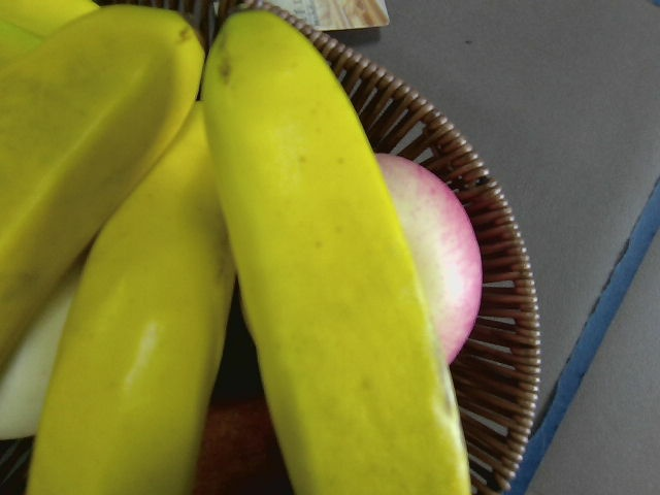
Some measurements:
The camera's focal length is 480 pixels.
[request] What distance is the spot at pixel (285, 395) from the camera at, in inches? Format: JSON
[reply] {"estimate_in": 3.3}
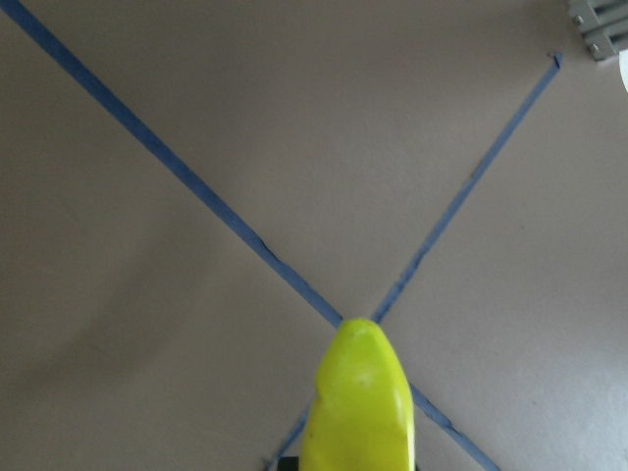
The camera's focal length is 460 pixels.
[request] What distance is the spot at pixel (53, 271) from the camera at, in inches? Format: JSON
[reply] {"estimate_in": 10.6}
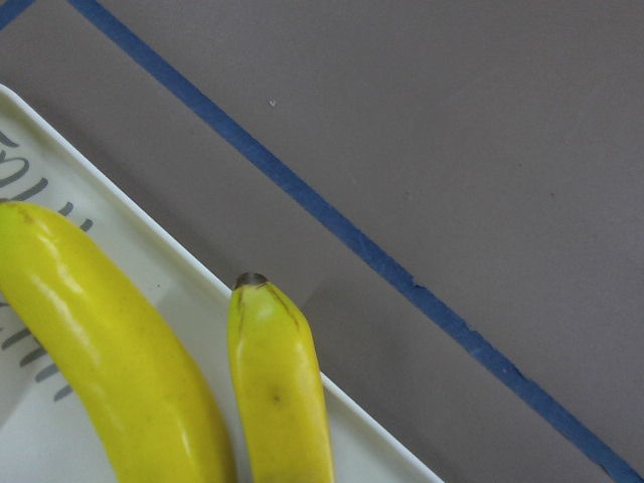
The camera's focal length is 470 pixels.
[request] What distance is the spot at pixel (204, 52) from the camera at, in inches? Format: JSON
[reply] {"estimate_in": 9.0}
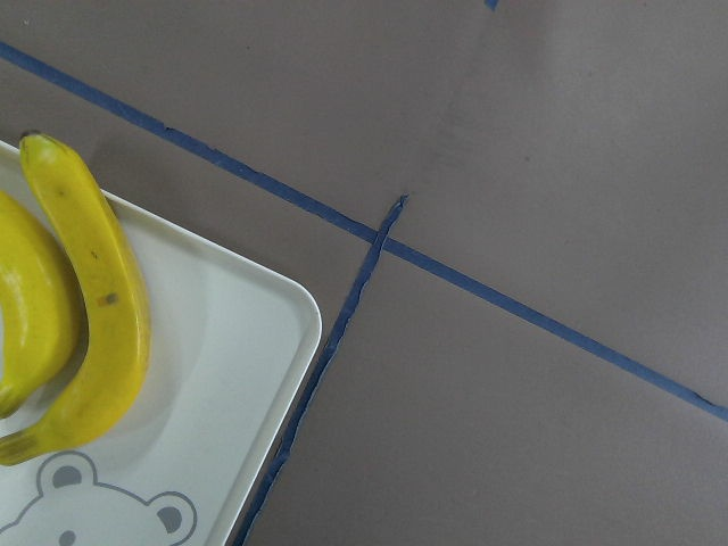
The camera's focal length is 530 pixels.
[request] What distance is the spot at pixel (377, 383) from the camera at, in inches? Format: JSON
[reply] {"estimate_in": 14.9}
